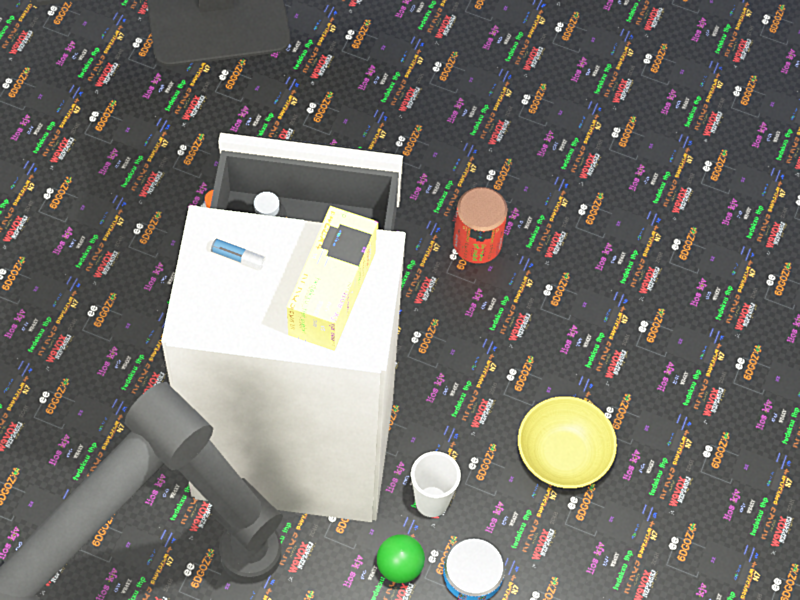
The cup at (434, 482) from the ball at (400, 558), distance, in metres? 0.15 m
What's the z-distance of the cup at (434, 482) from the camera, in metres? 2.62 m
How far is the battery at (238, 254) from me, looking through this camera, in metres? 2.20 m
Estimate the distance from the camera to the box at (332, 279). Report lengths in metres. 2.12 m
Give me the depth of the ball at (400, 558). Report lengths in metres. 2.52 m
